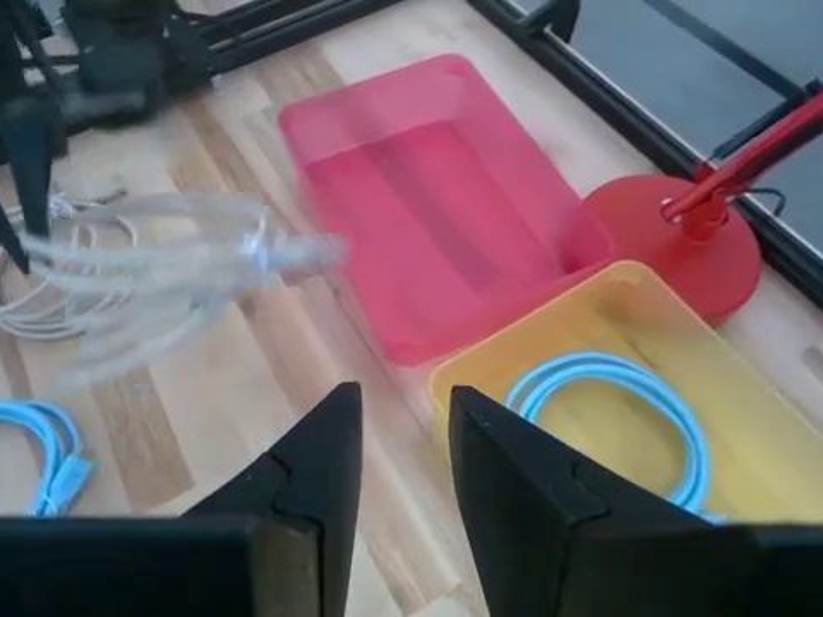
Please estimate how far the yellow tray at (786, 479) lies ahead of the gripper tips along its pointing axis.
Roughly 213 millimeters ahead of the tips.
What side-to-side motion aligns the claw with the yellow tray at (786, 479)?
That's 280 millimeters to the right.
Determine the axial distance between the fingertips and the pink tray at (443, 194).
It's 427 millimeters.
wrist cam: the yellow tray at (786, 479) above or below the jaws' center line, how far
Moving 180 millimeters down aligns it.
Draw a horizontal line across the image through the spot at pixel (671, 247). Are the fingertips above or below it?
The fingertips appear below the spot at pixel (671, 247) in the image.
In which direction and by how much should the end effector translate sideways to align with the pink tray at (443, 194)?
Just about 71 millimeters to the right.
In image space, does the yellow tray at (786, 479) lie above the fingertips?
No.
